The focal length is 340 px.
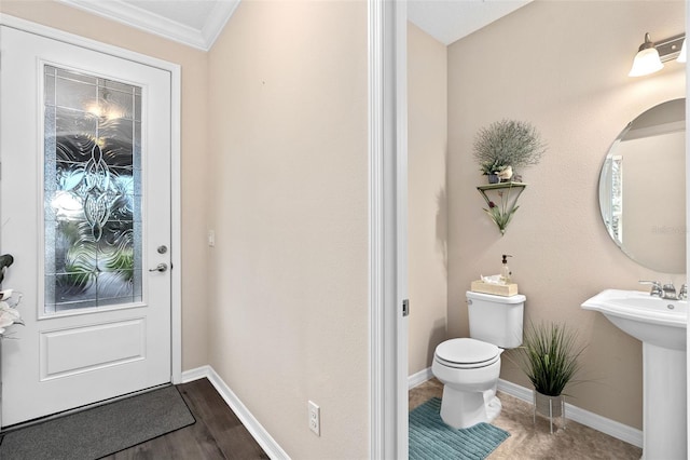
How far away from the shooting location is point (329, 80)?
4.40 feet

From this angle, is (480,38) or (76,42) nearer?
(76,42)

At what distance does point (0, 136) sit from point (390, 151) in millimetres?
2261

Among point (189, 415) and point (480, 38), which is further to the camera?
point (480, 38)

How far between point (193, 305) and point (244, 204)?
1.07 m

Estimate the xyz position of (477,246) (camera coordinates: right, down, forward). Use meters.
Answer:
(0.99, 0.12, 2.55)

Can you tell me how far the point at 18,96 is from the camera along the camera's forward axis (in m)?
1.98

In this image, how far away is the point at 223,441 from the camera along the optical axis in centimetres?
184

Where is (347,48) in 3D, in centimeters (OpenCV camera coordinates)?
(1, -67, 125)

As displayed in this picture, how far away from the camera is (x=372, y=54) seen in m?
1.13

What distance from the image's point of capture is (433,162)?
264 cm

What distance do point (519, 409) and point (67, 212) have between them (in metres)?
3.10

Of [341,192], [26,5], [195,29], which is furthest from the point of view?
[195,29]

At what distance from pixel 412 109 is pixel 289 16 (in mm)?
1166

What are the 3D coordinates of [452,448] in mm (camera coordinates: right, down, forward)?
(570, 1160, 1812)

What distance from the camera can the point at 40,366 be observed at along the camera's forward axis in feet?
6.69

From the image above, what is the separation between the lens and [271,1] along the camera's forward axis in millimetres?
1746

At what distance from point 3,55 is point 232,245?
65.0 inches

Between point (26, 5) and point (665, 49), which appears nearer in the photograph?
point (665, 49)

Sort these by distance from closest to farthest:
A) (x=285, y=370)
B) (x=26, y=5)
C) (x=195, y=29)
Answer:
(x=285, y=370), (x=26, y=5), (x=195, y=29)

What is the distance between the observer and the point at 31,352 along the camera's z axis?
2.02 metres

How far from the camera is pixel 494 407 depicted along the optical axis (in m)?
2.15

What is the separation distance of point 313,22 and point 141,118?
5.21 ft
